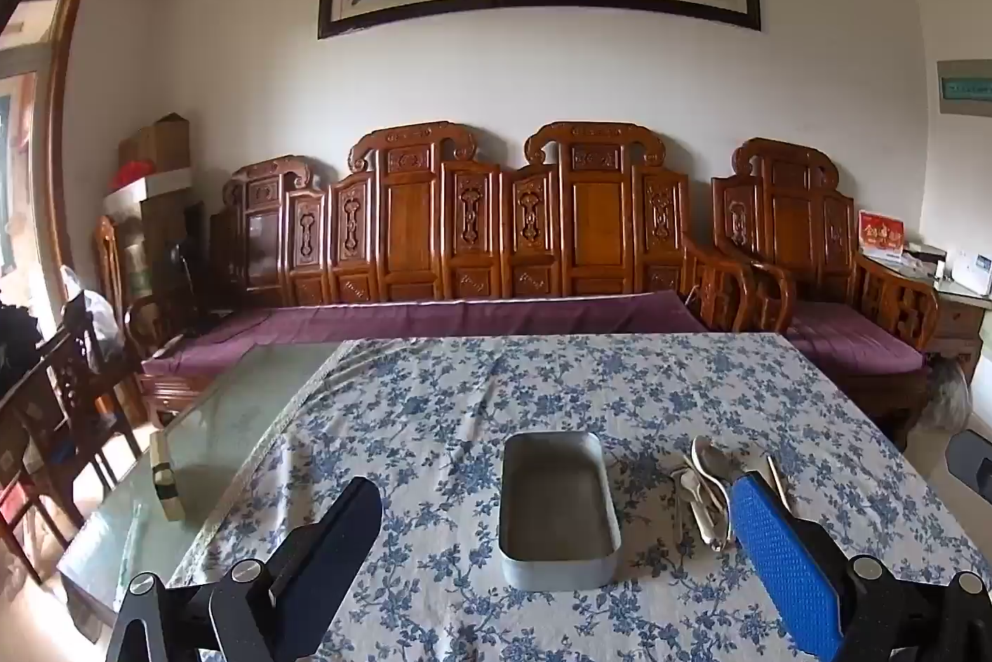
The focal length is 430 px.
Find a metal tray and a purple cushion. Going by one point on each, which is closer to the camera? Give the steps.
Metal tray: pixel (558, 527), depth ≈ 47.2 cm
Purple cushion: pixel (835, 337), depth ≈ 115.0 cm
Compare the depths: 47.2 < 115.0
Answer: metal tray
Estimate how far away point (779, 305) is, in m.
1.111
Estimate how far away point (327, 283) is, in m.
1.533
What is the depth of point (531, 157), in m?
1.452
